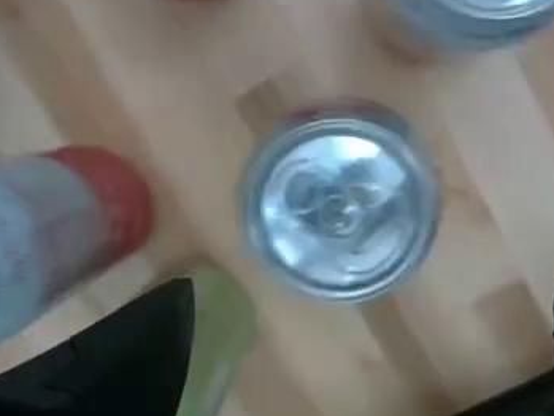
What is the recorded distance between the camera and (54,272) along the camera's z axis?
0.197 m

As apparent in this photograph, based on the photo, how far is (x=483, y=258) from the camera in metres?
0.261

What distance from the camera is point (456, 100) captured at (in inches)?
9.79

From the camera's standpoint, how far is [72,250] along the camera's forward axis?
8.22 inches

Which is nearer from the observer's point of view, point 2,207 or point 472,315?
point 2,207

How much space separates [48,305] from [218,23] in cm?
15.2

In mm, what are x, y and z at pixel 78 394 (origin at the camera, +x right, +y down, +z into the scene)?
(-23, 22, 63)

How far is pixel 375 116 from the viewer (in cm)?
25.4

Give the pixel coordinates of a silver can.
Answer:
[340,210]

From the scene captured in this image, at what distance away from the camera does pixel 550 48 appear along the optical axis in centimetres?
23.7

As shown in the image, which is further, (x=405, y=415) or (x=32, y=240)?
(x=405, y=415)

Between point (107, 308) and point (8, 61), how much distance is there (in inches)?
5.52

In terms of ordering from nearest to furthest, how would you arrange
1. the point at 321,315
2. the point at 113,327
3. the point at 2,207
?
the point at 113,327
the point at 2,207
the point at 321,315

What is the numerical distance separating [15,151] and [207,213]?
108 millimetres

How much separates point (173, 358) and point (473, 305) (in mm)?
218

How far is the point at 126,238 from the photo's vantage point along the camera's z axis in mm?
257

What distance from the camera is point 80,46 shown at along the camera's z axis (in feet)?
0.893

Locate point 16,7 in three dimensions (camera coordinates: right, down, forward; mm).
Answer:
(-130, -101, 273)
